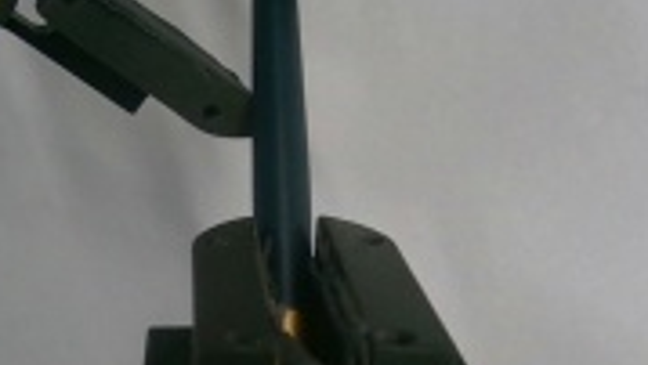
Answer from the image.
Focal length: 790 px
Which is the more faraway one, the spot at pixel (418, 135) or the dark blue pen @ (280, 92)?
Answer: the spot at pixel (418, 135)
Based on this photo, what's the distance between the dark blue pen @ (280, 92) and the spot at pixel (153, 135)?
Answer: approximately 8.5 centimeters
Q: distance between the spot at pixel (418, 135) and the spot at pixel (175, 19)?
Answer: approximately 6.1 centimeters
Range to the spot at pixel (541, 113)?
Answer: approximately 18.0 centimeters
